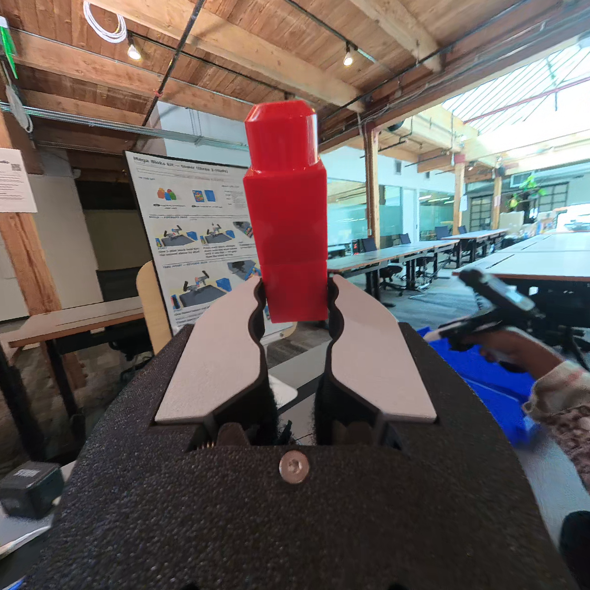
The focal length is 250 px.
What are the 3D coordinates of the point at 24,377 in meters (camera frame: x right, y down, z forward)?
(-2.727, 0.833, 2.498)

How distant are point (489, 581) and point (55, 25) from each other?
14.887 feet

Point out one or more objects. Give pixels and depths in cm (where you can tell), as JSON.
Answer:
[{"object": "instruction poster", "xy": [191, 236], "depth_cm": 52.8}, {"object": "blue bin", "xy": [485, 386]}]

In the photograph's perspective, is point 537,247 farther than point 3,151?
Yes

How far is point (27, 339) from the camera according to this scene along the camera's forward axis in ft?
3.87

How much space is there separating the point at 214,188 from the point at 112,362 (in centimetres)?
290.5

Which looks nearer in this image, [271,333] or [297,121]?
[297,121]

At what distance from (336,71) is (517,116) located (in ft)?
12.10

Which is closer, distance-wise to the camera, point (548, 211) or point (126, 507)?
point (126, 507)

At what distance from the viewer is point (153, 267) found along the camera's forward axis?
475 millimetres

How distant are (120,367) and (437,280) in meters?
5.37

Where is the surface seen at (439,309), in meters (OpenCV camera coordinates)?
(1.898, 0.196, 3.257)

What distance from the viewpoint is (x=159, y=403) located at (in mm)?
66

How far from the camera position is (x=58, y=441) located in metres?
1.56

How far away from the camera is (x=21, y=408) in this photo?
109.0cm

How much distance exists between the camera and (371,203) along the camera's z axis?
15.633 feet

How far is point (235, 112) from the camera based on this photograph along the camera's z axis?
163.78 inches

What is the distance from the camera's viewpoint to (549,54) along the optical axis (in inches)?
112.76
